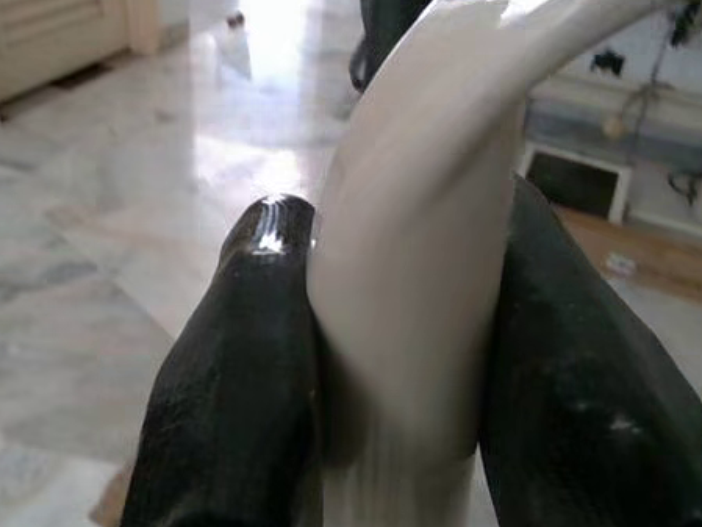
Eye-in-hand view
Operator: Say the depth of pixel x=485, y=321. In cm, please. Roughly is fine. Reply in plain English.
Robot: Pixel x=485, y=321 is at a depth of 7 cm.
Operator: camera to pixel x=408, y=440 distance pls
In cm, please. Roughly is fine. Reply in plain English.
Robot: Along the camera's viewing axis, pixel x=408, y=440 is 7 cm out.
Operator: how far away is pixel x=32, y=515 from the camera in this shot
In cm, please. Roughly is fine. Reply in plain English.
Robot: In this image, the depth of pixel x=32, y=515 is roughly 80 cm.
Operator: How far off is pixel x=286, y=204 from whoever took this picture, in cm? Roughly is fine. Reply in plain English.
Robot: The picture puts pixel x=286, y=204 at a depth of 8 cm.
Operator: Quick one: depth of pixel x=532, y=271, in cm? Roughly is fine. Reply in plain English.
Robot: The estimated depth of pixel x=532, y=271 from the camera is 7 cm.
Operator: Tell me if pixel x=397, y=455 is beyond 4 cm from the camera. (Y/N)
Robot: Y
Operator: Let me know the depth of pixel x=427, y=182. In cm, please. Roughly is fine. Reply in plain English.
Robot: The depth of pixel x=427, y=182 is 6 cm.
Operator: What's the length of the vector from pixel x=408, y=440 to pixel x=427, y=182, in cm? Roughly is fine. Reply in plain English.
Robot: The vector from pixel x=408, y=440 to pixel x=427, y=182 has a length of 3 cm.
